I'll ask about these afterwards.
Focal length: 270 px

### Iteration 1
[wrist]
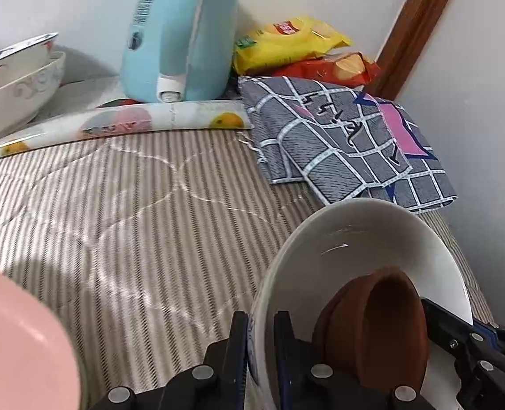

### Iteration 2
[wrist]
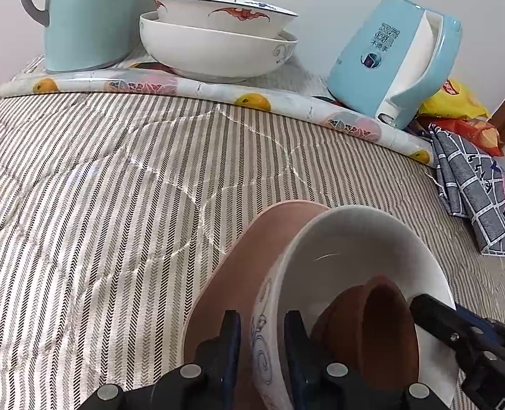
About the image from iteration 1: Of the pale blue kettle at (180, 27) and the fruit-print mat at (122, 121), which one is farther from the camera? the fruit-print mat
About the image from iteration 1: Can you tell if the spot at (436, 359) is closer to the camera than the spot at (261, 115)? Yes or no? yes
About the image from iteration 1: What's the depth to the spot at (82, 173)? 8.8 inches
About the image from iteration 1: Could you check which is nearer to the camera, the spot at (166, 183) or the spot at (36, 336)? the spot at (36, 336)
